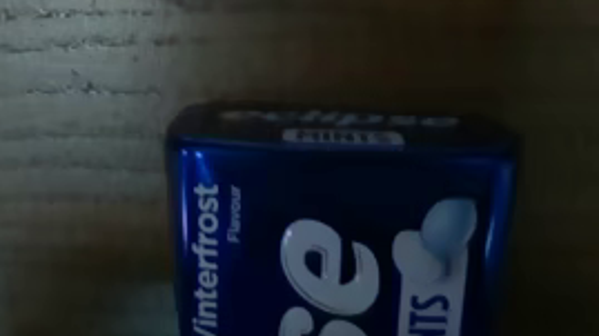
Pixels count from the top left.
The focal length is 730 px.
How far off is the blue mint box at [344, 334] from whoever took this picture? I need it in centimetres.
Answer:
About 7.9 centimetres
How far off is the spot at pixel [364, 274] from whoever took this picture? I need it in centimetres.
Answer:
About 7.8 centimetres
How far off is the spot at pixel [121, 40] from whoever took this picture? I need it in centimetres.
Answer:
About 9.8 centimetres
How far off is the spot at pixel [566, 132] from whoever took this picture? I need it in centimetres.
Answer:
About 9.8 centimetres
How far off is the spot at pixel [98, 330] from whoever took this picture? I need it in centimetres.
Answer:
About 10.8 centimetres
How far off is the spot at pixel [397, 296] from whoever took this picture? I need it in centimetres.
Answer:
About 7.8 centimetres
